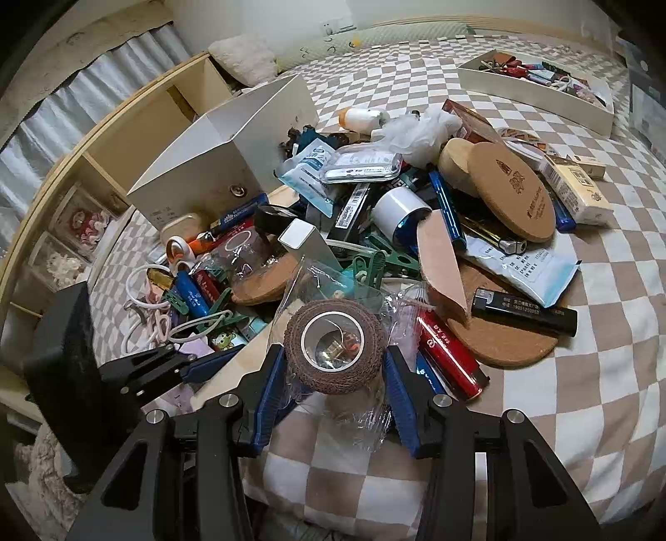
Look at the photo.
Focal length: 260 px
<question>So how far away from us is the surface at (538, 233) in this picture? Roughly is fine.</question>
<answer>I'd estimate 14 cm.</answer>
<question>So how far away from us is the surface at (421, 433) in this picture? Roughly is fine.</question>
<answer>I'd estimate 6 cm.</answer>
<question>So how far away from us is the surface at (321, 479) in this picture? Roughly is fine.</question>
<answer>I'd estimate 14 cm.</answer>
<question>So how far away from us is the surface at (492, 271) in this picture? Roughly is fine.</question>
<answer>I'd estimate 16 cm.</answer>
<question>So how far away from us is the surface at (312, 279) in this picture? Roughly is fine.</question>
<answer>I'd estimate 14 cm.</answer>
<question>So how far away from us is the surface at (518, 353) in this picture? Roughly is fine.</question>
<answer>I'd estimate 13 cm.</answer>
